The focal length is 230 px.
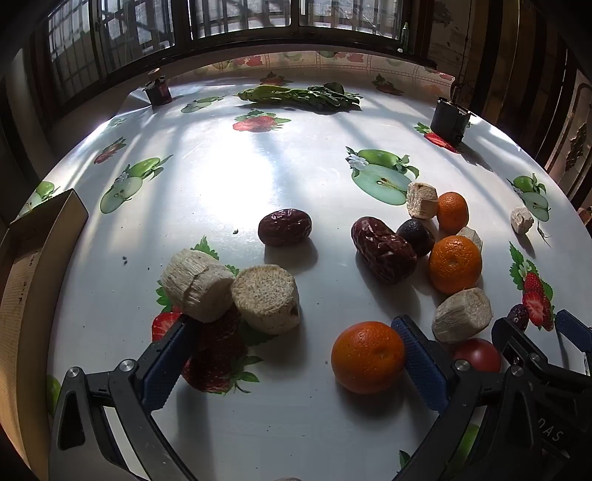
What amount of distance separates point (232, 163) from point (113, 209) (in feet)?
0.428

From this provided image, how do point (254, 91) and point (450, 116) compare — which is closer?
point (450, 116)

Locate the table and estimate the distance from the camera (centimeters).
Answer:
(296,426), 8.1 centimeters

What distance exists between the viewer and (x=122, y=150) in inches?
9.83

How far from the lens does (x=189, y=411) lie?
0.267ft

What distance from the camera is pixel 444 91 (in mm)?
387

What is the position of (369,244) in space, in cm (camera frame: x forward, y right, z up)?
(11.7, 3.9, 0.2)

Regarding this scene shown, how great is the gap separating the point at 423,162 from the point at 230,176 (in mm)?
200

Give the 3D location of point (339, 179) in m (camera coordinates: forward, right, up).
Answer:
(0.181, 0.037, 0.058)

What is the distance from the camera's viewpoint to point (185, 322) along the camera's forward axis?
0.094 metres

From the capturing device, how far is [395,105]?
336 mm

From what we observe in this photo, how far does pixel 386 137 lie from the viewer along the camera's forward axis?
23.8cm

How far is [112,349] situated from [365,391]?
0.141 m

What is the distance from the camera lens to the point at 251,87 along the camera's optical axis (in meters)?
0.386

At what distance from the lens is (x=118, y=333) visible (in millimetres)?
102

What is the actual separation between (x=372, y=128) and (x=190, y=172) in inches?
8.78

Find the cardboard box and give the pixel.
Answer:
[33, 266]

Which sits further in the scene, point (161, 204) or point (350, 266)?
point (161, 204)

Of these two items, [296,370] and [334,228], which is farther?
[334,228]
